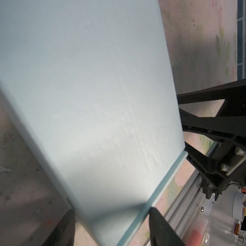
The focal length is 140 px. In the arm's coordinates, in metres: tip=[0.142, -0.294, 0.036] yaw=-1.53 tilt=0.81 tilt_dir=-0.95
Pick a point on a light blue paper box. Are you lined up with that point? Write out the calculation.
Light blue paper box: at (81, 96)
Spot straight below the gripper: (109, 214)
Offset right in the image ~ -0.028 m
Offset up in the image ~ 0.068 m
Image right, in the arm's axes = (cos(yaw), sin(yaw)) = (cos(-1.53), sin(-1.53)) = (0.041, -0.999)
Image up, in the arm's axes = (-sin(yaw), cos(yaw)) = (0.999, 0.041)
Move = offset right * image right + offset up * image up = -0.028 * (0.041, -0.999) + 0.068 * (0.999, 0.041) = (0.067, 0.031) m
New position = tip + move = (0.142, -0.294) + (0.067, 0.031) = (0.209, -0.263) m
Length of the move = sqrt(0.067**2 + 0.031**2) = 0.074 m
Lined up (within 0.02 m)? 0.074 >= 0.02, so no
